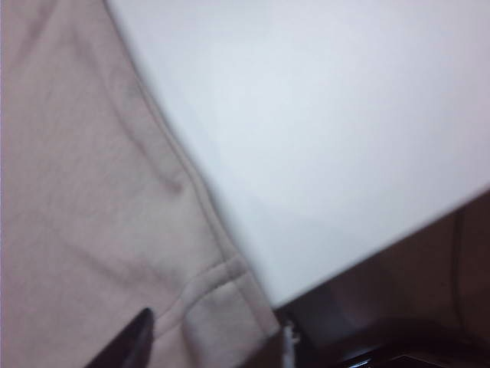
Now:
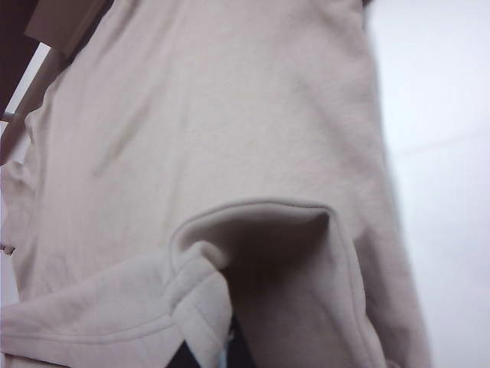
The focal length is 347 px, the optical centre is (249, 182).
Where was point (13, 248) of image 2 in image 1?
out of view
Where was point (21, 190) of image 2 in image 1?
out of view
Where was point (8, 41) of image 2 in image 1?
out of view
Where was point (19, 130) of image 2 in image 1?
out of view
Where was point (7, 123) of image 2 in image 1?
out of view
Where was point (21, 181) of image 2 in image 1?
out of view
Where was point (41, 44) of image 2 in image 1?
out of view
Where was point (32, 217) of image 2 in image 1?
out of view
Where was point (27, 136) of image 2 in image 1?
out of view
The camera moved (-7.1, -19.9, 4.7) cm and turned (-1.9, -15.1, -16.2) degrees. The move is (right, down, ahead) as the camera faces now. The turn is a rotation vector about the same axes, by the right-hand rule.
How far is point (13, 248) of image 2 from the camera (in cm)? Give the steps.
Same point in image 1: out of view, so can't triangulate
Depth ~ 55.2 cm
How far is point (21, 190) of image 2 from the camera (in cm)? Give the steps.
Same point in image 1: out of view, so can't triangulate
Depth ~ 57.0 cm
